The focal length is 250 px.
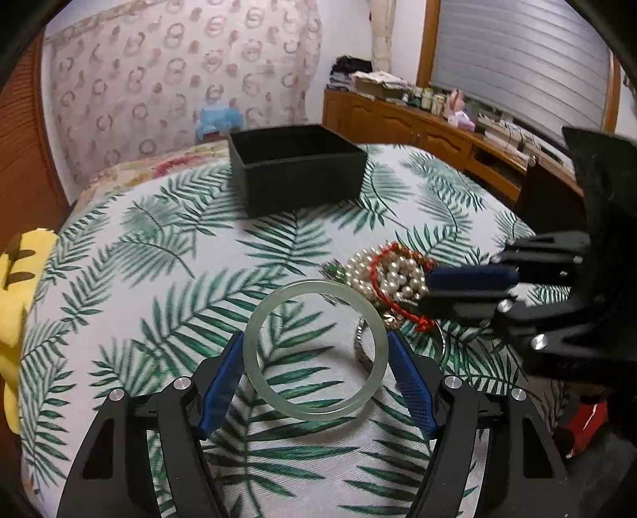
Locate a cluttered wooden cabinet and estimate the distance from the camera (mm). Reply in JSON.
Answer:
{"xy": [398, 119], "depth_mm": 1330}

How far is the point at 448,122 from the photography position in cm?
113.6

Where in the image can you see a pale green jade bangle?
(314, 286)

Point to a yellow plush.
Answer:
(15, 299)

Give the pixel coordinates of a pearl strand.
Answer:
[398, 279]

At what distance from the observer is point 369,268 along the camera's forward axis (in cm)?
17.6

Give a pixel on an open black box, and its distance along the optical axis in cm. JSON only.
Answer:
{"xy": [302, 187], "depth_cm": 22.5}

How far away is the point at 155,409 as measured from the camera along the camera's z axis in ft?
0.198

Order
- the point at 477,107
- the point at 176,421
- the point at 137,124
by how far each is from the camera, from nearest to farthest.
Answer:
the point at 176,421 < the point at 477,107 < the point at 137,124

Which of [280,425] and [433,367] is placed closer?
[433,367]

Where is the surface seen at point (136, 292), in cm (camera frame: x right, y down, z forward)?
(-14.8, 1.7, 16.0)

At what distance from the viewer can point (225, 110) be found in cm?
157.6

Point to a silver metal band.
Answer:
[360, 346]

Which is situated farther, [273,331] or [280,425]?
[273,331]

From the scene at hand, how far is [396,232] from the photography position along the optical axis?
0.765ft

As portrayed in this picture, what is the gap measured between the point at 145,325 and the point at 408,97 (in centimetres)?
201.0

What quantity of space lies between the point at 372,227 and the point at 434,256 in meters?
0.066

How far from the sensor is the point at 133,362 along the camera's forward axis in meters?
0.122

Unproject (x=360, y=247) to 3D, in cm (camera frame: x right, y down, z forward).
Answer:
(3.7, -2.1, 21.2)

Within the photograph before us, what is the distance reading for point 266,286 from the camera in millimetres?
176

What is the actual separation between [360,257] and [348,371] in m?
0.093

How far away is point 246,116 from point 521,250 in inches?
85.69

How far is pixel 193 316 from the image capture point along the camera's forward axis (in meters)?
0.153
